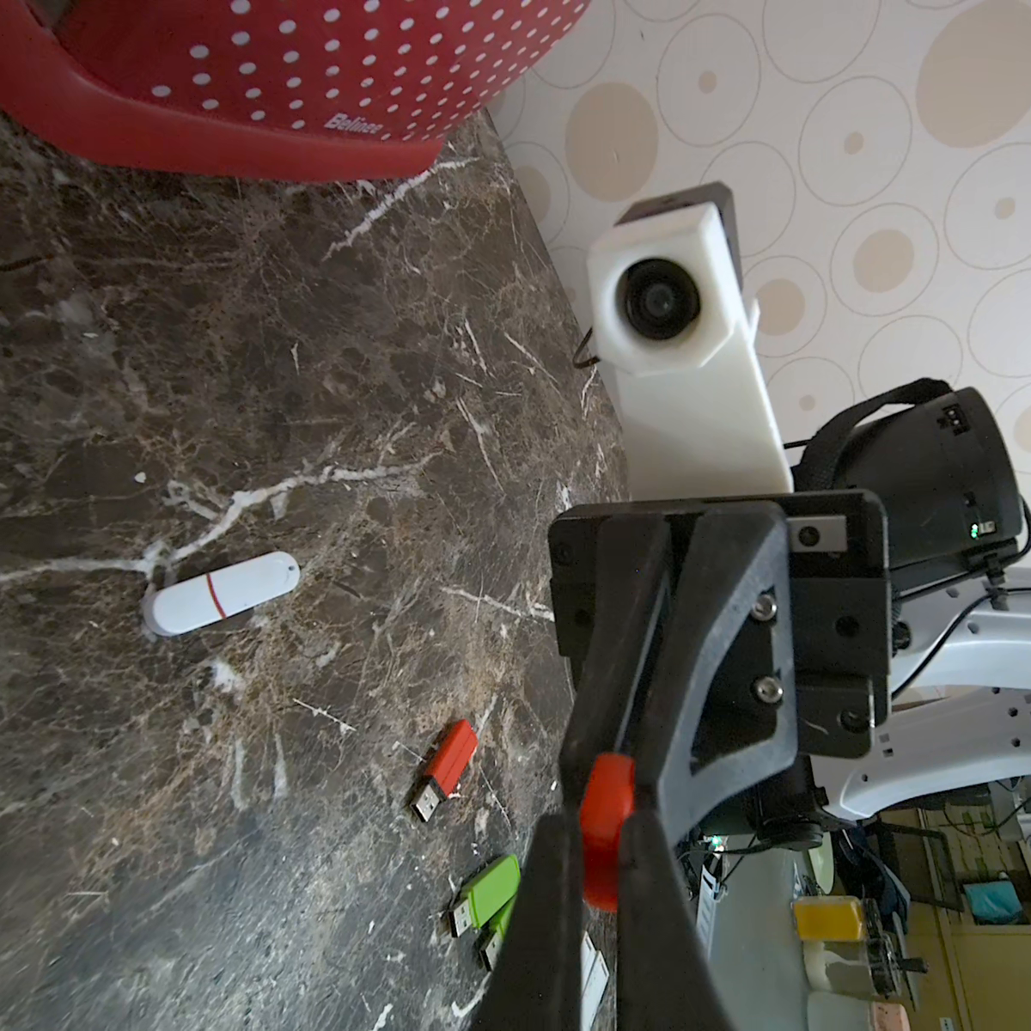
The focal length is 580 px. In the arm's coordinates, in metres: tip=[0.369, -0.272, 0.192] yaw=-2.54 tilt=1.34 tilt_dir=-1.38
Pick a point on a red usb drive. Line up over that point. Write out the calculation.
Red usb drive: at (445, 767)
Where the gripper would land: (70, 899)
Gap right in the image: about 0.139 m
Gap up in the image: about 0.065 m
Image right, in the arm's axes = (cos(yaw), sin(yaw)) = (cos(-2.54), sin(-2.54)) = (-0.824, -0.566)
Image up, in the arm's axes = (-sin(yaw), cos(yaw)) = (0.566, -0.824)
Move = gap right * image right + gap up * image up = 0.139 * (-0.824, -0.566) + 0.065 * (0.566, -0.824) = (-0.078, -0.132) m
Goal = tip + move = (0.369, -0.272) + (-0.078, -0.132) = (0.291, -0.404) m
Length of the move = sqrt((-0.078)^2 + (-0.132)^2) = 0.153 m
Already lined up (within 0.02 m)? 0.153 >= 0.02, so no
